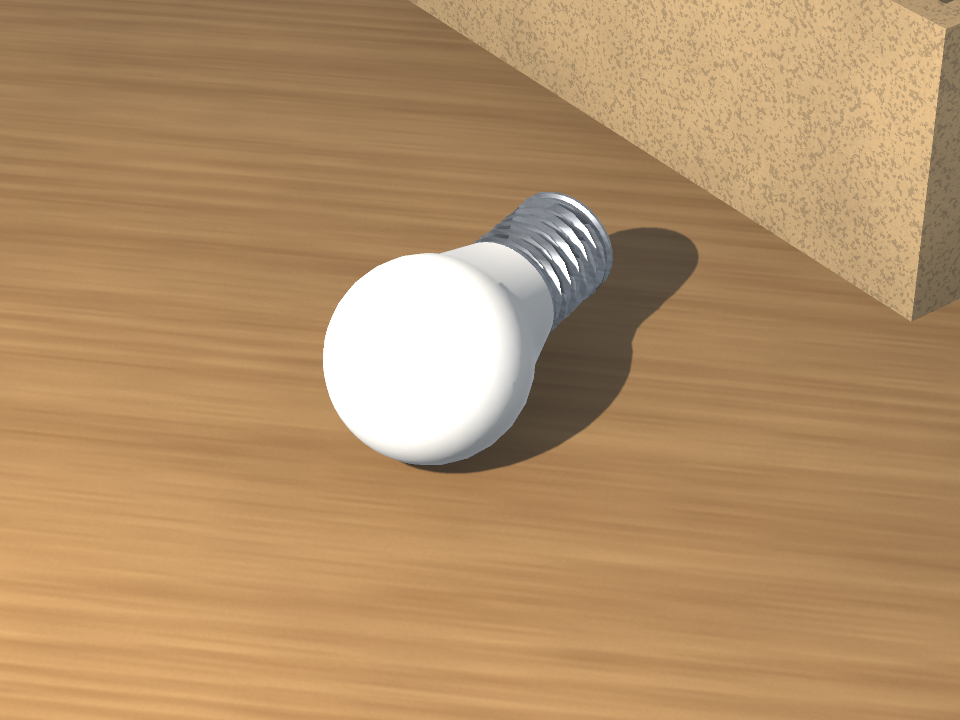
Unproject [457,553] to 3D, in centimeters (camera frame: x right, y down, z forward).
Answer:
(-0.5, 3.9, 50.5)

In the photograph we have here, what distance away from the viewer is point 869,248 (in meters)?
0.574

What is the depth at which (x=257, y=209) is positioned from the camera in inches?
24.06

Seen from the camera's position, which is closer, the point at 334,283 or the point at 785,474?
the point at 785,474

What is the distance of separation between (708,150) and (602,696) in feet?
0.601

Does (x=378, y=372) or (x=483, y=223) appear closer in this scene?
(x=378, y=372)

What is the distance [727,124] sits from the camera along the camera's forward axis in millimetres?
601

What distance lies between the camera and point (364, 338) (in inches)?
19.86

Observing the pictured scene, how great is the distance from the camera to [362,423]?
1.675 feet

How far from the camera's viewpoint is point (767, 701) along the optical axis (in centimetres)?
47.0

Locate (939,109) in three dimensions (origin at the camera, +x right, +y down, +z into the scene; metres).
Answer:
(0.099, -0.054, 0.539)

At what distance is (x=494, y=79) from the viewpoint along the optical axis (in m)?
0.663

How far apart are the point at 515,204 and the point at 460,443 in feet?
0.384

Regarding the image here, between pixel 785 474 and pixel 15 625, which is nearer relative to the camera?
pixel 15 625

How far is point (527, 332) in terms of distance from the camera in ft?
1.692

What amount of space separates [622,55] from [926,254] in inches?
4.12

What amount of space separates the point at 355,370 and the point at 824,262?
137 millimetres

